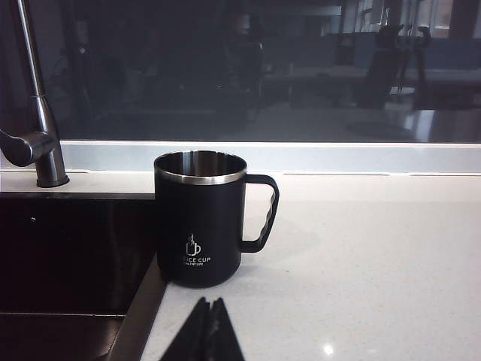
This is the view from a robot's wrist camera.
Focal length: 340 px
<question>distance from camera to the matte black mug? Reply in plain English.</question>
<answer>The matte black mug lies at roughly 11.1 in from the camera.</answer>
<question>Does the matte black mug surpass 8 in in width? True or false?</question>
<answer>False</answer>
